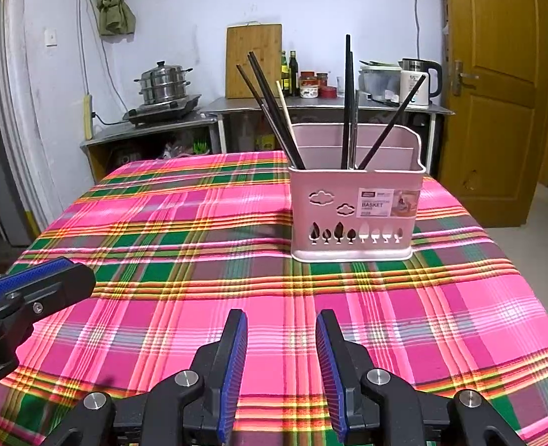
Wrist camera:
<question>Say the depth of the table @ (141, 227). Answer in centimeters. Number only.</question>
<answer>45.4</answer>
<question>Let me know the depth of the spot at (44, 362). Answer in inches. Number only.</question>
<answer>9.0</answer>
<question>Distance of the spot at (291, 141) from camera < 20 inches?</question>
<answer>yes</answer>
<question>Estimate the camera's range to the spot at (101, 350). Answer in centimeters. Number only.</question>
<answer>24.9</answer>
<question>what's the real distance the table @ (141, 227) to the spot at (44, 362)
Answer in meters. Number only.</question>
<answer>0.264</answer>
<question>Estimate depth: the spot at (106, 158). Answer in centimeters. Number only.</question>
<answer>150.0</answer>
